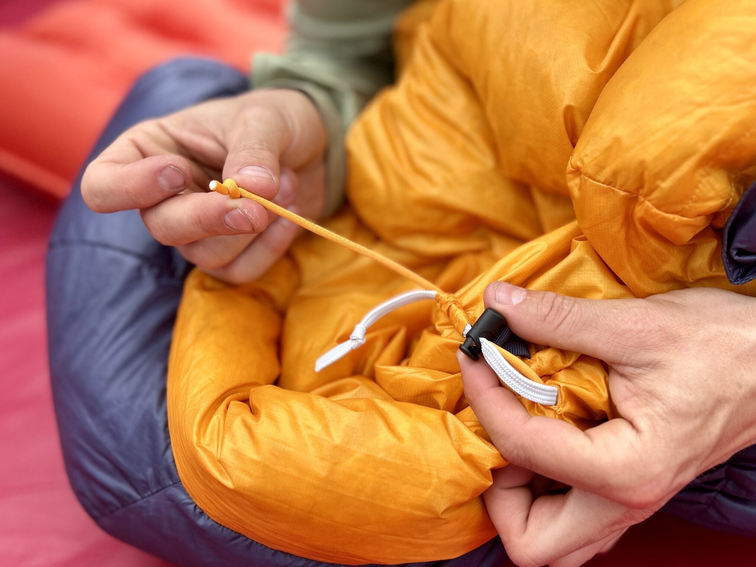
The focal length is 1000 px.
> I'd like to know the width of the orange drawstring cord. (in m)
Looks like 0.003 m.
